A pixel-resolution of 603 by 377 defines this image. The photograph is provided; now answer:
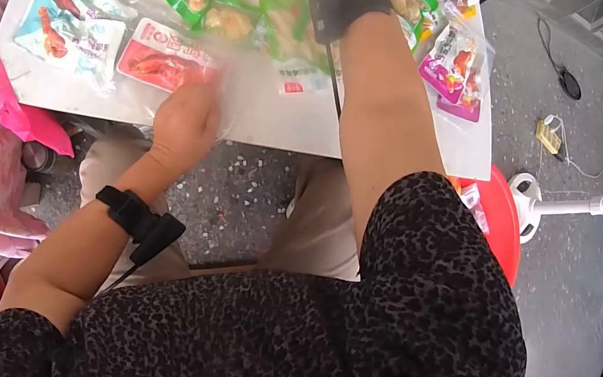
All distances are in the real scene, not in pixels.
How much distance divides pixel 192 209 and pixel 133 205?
1.732 ft

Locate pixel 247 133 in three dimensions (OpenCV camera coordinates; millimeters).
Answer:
(-65, -67, 426)

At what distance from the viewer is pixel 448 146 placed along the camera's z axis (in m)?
0.517

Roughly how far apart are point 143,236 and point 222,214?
516mm

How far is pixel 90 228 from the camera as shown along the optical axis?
0.290 metres

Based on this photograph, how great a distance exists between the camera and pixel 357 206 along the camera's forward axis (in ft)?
0.966

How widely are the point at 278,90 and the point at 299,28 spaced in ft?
0.327

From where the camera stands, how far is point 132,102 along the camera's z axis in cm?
38.3

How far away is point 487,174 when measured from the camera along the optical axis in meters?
0.550

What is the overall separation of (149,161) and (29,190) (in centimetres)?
56.5

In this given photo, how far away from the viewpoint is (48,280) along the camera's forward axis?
10.16 inches

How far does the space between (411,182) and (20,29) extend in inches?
19.80

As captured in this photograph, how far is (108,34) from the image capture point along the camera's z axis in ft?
1.171

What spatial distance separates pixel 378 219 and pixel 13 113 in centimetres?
44.1

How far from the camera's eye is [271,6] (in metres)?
0.426

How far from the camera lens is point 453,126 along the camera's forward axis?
0.515 m

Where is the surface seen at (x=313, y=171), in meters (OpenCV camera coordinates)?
(0.019, -0.027, 0.576)

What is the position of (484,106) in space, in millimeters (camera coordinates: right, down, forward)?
(315, -118, 533)
